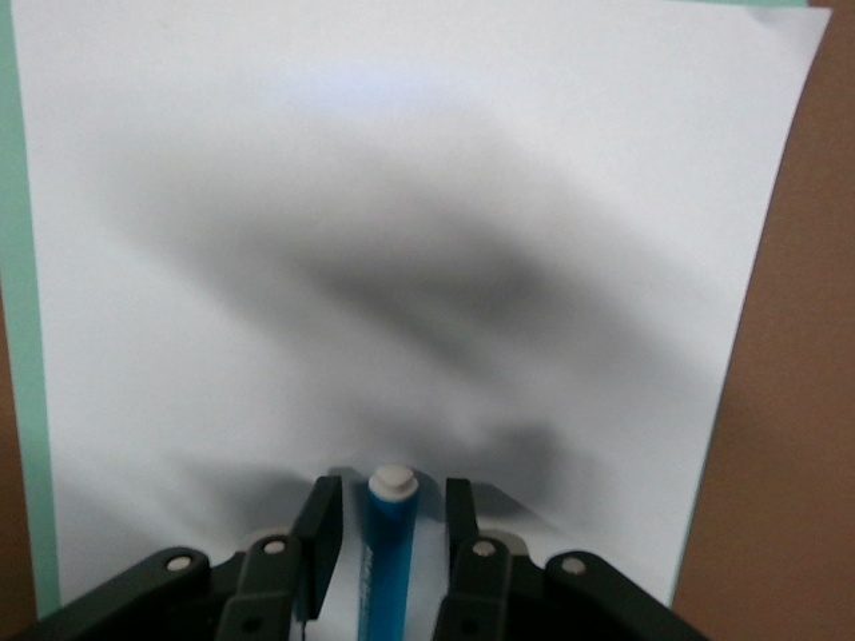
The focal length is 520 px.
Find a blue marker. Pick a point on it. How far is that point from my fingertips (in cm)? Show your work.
Where the fingertips would meet: pixel (396, 511), depth ~ 16.4 cm
Blue marker: pixel (393, 486), depth ~ 15.4 cm
Ahead = object depth - fingertip depth = 15.4 - 16.4 = -1.0 cm
Right of the fingertips ~ 0.0 cm
Down from the fingertips ~ -1.1 cm
Total distance = sqrt(ahead**2 + right**2 + down**2) = sqrt((-1.0)**2 + 0.0**2 + (-1.1)**2) = 1.5 cm
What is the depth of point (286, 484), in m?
0.168
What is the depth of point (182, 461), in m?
0.168
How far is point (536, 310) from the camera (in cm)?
15.2
